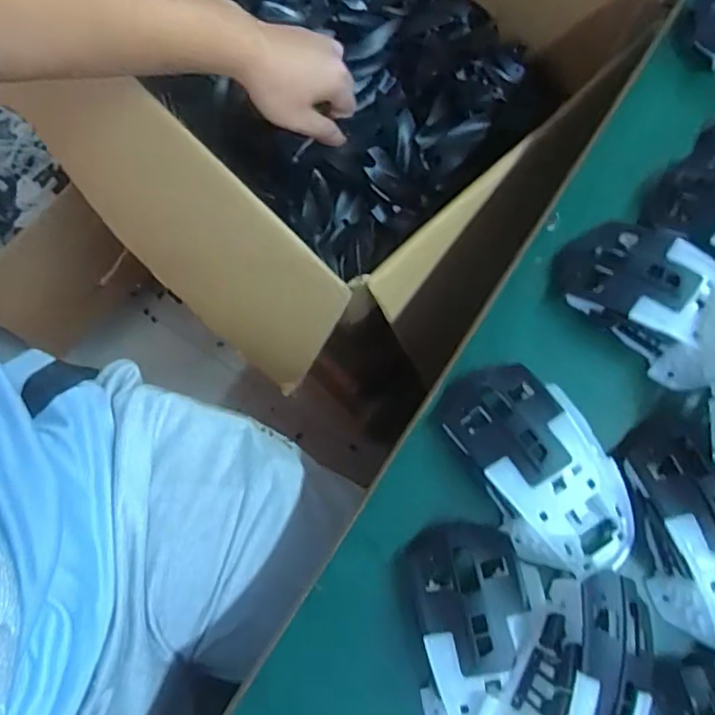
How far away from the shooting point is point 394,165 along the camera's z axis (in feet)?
2.04

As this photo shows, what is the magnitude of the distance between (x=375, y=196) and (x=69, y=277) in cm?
66.7

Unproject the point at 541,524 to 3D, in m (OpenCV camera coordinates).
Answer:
(0.090, 0.082, 0.278)

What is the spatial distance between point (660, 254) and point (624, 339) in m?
0.05

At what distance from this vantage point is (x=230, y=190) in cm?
46.7

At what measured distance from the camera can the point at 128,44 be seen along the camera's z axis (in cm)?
38.8

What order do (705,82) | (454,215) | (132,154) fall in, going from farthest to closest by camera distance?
(132,154)
(454,215)
(705,82)

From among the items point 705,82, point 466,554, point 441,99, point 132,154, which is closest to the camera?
point 466,554

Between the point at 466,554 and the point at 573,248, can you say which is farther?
the point at 573,248

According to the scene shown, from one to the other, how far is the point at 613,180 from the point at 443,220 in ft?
0.45

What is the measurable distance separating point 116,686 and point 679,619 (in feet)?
1.10

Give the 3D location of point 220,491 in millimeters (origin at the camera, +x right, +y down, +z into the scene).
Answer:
(-96, 94, 400)

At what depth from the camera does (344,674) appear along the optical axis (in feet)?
0.99

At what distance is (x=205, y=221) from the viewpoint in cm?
51.5

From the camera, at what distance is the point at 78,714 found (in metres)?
0.35

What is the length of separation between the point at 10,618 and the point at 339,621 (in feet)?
0.55

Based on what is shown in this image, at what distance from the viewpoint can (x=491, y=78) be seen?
0.60 m

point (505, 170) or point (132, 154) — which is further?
point (132, 154)

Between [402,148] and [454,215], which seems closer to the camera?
[454,215]

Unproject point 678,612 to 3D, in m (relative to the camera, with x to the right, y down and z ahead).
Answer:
(0.161, 0.128, 0.286)

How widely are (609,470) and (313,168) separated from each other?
46.5 cm

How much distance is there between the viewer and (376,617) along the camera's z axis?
30.6 centimetres

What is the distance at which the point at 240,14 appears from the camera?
0.44 meters
